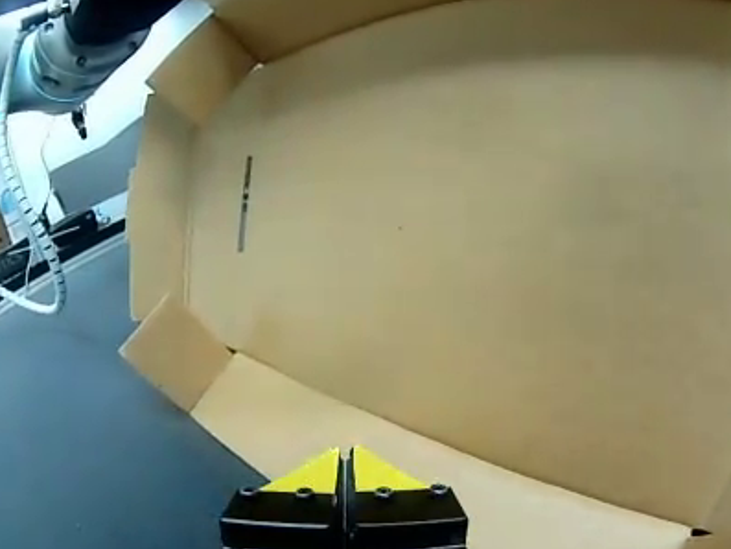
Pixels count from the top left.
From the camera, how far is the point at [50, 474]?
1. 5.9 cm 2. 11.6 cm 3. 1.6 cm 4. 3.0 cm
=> 2
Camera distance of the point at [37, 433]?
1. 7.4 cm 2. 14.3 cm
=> 2
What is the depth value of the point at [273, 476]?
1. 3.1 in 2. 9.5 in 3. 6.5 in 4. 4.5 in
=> 4
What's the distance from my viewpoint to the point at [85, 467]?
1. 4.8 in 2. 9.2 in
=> 1
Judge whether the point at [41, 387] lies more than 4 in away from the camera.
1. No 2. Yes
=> 2
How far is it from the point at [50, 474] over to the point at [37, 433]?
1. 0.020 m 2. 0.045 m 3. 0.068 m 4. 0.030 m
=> 2
